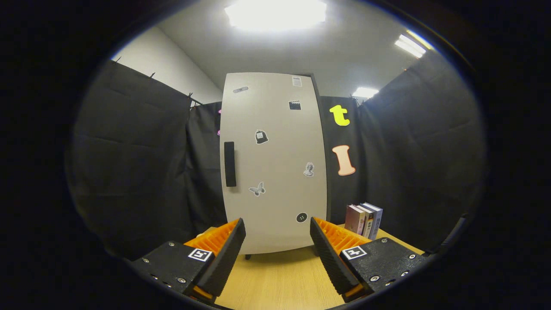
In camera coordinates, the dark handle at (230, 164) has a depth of 331 mm.
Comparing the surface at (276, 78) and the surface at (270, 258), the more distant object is the surface at (270, 258).
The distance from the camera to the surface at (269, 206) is 349 mm.
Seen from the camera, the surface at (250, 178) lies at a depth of 347 mm.
